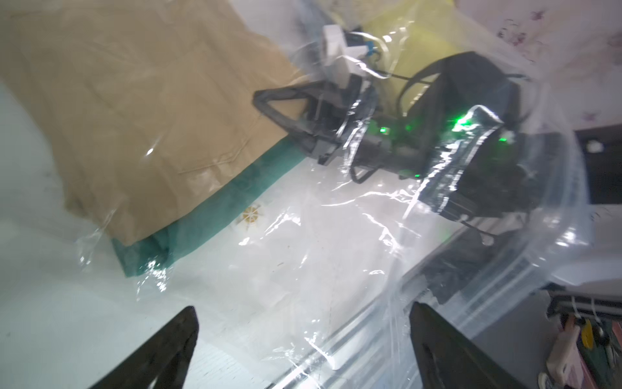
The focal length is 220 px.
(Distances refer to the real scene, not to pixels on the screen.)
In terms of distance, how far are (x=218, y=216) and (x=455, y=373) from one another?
235 millimetres

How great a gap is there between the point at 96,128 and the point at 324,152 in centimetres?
22.0

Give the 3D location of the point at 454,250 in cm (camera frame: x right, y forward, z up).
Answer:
(30.4, 45.0, -11.4)

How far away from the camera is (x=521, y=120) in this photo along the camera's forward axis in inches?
7.03

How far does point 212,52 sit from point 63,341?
306mm

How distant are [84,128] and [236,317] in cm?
24.4

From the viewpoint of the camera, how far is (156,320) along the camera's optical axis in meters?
0.236

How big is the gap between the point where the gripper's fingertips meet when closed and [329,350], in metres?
0.269

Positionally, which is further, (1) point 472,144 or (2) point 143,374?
(1) point 472,144

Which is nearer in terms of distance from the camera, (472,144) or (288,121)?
(472,144)

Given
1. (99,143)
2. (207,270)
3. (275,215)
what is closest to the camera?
(99,143)

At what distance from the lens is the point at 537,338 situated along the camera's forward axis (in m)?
0.501

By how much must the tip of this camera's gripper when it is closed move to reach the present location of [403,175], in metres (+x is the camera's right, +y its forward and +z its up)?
(0.102, 0.137, 0.067)

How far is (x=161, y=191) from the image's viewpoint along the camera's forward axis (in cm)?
21.2

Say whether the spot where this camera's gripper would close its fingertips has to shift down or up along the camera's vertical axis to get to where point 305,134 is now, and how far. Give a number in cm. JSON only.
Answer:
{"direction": "up", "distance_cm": 10.6}

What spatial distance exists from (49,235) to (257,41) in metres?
0.281

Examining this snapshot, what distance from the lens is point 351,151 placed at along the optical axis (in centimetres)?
22.1

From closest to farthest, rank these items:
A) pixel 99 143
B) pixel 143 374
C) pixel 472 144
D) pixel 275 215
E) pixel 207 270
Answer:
pixel 143 374 < pixel 472 144 < pixel 99 143 < pixel 207 270 < pixel 275 215

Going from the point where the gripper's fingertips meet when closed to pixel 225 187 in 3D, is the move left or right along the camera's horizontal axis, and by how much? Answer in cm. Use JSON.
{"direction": "left", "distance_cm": 9.2}

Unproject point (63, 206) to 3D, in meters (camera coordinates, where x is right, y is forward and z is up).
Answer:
(-0.251, 0.223, -0.014)

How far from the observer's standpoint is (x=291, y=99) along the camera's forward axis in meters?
0.229

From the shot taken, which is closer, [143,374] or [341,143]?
[143,374]

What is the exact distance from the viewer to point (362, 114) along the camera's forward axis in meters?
0.221

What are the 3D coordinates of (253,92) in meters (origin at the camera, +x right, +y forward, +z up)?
(-0.057, 0.232, 0.099)

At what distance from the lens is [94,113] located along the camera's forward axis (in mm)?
208

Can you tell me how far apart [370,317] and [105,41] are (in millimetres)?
469

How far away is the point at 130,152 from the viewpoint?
0.685 feet
